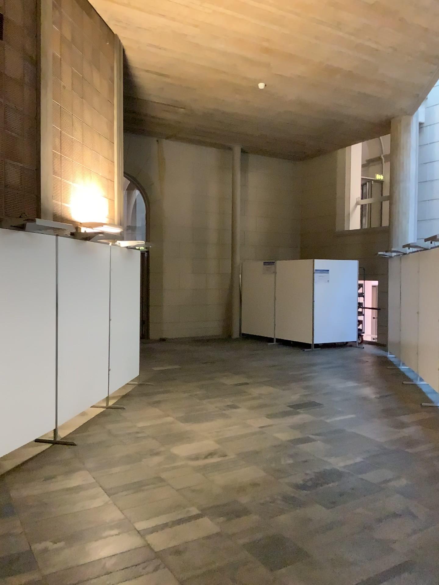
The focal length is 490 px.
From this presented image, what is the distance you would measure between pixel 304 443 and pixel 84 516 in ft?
6.97

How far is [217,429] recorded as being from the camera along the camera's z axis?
15.8 ft

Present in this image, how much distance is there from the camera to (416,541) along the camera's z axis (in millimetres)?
2889

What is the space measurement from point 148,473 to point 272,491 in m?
0.97

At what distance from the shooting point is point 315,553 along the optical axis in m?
2.75

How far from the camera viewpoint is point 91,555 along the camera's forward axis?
2701 mm

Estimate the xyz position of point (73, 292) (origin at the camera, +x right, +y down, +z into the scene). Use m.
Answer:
(-1.43, 0.06, 4.78)

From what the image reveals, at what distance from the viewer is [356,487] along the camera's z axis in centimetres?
358

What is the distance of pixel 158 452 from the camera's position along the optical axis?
4.22 m

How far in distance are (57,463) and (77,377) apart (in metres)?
1.11

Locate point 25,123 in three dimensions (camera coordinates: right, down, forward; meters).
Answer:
(-1.77, -1.49, 4.44)

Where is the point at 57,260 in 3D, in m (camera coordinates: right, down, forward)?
(-1.49, -0.24, 4.47)

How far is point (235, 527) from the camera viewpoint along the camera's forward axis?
9.82 feet

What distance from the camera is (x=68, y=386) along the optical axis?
15.5 ft

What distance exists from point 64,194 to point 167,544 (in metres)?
3.48

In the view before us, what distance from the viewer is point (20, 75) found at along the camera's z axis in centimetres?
440
